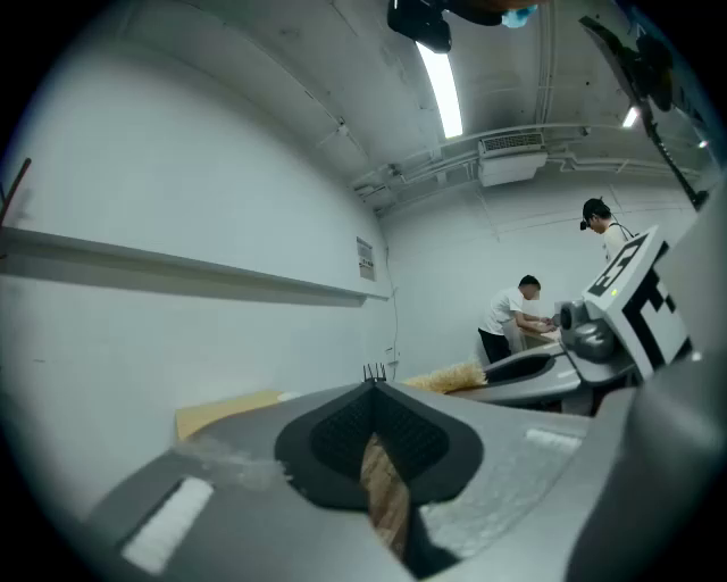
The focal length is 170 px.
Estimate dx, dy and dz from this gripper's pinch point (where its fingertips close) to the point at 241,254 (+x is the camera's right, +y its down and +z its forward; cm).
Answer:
(-74.8, -28.8, 74.5)

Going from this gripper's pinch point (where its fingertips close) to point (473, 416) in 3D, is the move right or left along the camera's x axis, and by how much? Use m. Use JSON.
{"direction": "right", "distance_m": 0.034}

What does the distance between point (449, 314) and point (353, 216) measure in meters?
1.84

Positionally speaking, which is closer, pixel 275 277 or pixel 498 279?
pixel 275 277

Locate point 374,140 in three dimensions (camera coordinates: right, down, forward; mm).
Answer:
(71, -1789, 1597)

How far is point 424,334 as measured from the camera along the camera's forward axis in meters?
2.40

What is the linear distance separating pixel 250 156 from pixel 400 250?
2.31 metres

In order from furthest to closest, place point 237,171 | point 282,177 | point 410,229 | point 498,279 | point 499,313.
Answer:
point 410,229 → point 498,279 → point 499,313 → point 282,177 → point 237,171

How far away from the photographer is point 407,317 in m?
2.58

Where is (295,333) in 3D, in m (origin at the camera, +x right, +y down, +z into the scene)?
(-0.573, 0.314, 1.281)

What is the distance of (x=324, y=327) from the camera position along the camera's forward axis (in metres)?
1.57

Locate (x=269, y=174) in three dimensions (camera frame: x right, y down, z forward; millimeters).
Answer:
(-753, -917, 1050)

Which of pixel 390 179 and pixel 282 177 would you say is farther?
pixel 390 179

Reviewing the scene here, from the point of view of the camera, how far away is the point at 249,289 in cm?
100.8

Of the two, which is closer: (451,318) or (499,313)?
(499,313)

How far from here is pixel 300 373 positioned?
125.1 centimetres

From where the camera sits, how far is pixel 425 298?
2.44 m

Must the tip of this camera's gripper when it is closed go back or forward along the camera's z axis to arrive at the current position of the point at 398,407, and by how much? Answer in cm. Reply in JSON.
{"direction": "back", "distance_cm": 3.1}

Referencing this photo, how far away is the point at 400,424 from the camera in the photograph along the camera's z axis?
0.07m

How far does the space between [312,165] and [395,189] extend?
142.8 cm

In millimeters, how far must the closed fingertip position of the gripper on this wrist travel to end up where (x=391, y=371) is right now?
2656

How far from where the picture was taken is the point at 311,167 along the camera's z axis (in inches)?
58.79

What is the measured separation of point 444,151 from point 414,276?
1.82 metres

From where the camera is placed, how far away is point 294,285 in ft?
4.41

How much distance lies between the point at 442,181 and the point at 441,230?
79.3cm

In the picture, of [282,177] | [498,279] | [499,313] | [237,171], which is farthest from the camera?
[498,279]

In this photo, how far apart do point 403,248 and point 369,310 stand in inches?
47.02
